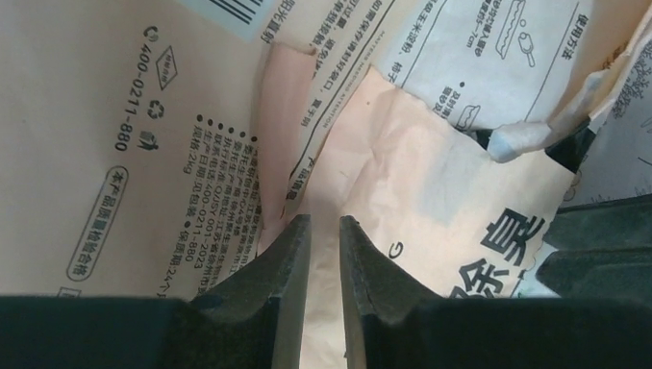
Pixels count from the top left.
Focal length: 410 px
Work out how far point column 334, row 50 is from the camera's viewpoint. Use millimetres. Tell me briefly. Point column 334, row 50 sits about 131 mm away.
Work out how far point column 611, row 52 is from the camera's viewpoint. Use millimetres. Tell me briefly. Point column 611, row 52 sits about 163 mm away.
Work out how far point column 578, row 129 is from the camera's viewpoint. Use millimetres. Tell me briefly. Point column 578, row 129 sits about 165 mm away.
